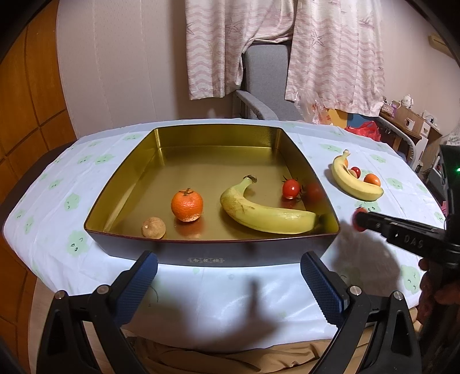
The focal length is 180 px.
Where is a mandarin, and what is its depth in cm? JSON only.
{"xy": [187, 205], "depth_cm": 19.8}
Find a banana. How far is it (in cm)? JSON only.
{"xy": [264, 211], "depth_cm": 19.5}
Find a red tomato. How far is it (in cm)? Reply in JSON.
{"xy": [357, 216], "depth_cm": 16.7}
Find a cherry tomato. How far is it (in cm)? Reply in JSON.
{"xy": [291, 188], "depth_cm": 24.1}
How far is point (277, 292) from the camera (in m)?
0.156
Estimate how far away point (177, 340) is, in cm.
12.1
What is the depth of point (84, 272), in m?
0.157
